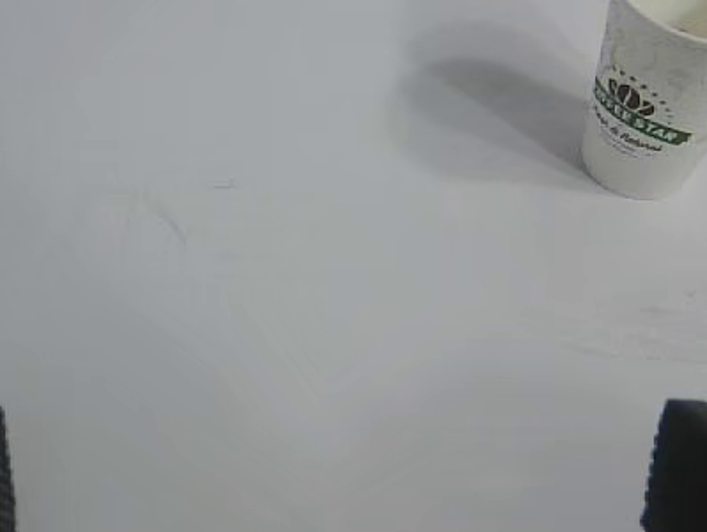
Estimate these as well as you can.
| the spot at pixel (190,352) distance from lens (centimeters) | 42.3 |
| the spot at pixel (170,146) camera distance (centimeters) | 49.6 |
| more distant of the spot at pixel (668,513) / the spot at pixel (295,20) | spot at pixel (295,20) |
| distance from camera to the spot at pixel (433,172) (centimeters) | 49.1 |
| sensor-to-spot at pixel (52,153) distance (centimeters) | 49.0 |
| the spot at pixel (264,297) z-depth (centimeters) | 44.1 |
